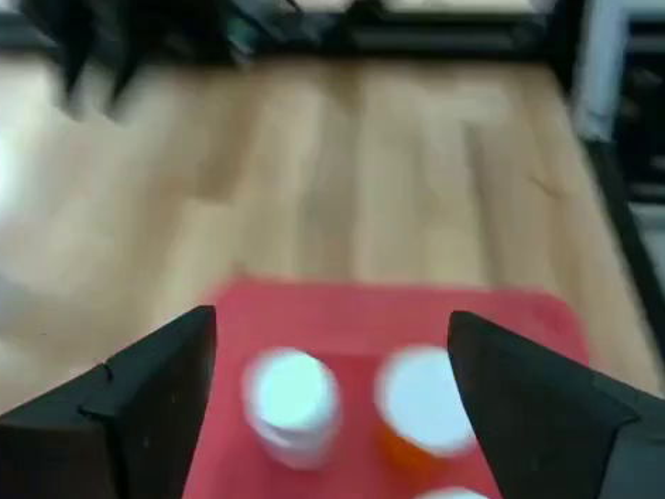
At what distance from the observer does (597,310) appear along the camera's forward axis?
31.1 centimetres

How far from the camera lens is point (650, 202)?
0.58 metres

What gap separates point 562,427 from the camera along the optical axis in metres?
0.07

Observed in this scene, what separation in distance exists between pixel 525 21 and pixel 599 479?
506 mm

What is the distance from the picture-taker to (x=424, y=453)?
198 millimetres

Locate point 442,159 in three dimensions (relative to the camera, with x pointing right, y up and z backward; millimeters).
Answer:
(93, 77, -398)

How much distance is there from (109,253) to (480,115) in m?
0.34

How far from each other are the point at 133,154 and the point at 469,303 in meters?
0.32

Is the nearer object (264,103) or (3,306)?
(3,306)

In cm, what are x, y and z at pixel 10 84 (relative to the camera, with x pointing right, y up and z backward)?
(-35.5, 18.3, -47.6)

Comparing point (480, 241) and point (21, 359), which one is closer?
point (21, 359)

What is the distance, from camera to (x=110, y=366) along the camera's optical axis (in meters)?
0.07

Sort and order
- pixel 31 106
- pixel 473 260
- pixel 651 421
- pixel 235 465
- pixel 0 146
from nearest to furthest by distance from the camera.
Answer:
pixel 651 421
pixel 235 465
pixel 473 260
pixel 0 146
pixel 31 106

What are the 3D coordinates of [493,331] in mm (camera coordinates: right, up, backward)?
(32, -17, -95)

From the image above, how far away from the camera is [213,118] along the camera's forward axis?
434 mm

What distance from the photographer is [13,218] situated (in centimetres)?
36.0

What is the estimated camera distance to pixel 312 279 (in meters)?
0.33

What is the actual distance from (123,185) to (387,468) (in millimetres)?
302

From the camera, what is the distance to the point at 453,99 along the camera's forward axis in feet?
1.46

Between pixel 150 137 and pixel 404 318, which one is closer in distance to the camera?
pixel 404 318

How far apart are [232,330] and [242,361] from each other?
3.5cm

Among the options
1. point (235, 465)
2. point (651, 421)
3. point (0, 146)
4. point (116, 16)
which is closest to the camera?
point (651, 421)

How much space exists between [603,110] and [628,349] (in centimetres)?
20.9
